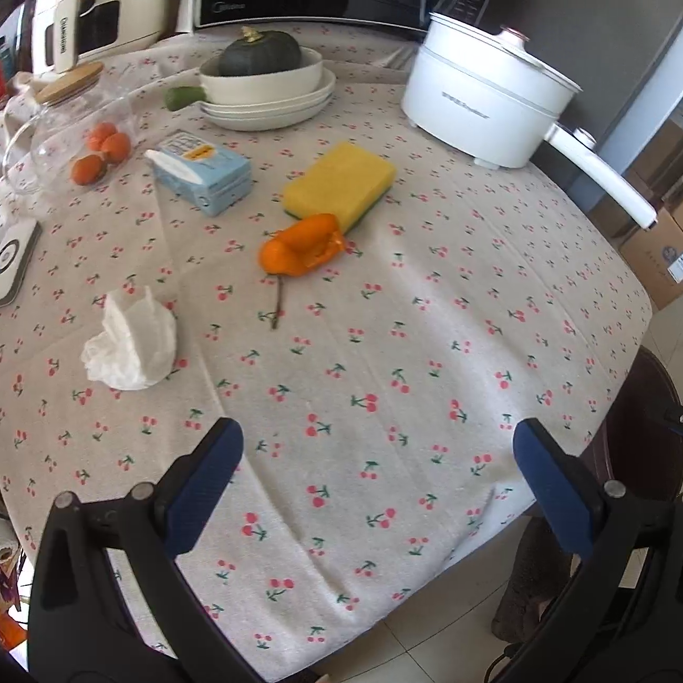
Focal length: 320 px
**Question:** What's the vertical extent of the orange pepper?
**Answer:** It stands 3.2 centimetres high.

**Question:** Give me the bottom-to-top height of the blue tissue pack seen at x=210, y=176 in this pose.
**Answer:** It's 3.8 centimetres tall.

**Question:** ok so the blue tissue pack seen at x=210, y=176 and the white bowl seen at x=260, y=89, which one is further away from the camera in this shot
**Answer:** The white bowl sits farther back.

